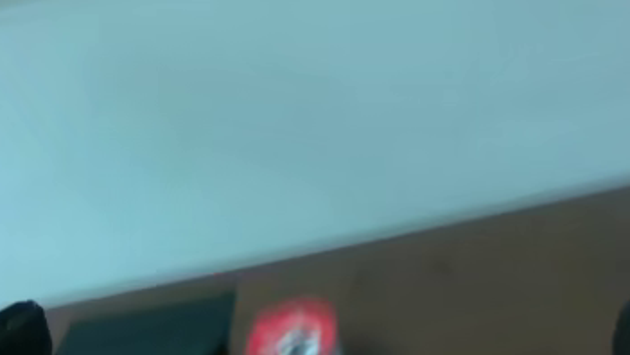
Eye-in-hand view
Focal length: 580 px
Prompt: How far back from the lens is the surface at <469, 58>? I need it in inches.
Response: That's 25.3 in.

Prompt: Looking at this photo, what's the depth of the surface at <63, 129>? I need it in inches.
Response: 26.7 in from the camera.

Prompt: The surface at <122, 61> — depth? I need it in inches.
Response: Roughly 25.3 in.

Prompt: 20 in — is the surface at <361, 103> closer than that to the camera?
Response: no

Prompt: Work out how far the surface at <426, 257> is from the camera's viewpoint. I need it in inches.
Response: About 27.0 in.

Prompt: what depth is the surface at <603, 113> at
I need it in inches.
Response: Close to 26.5 in.

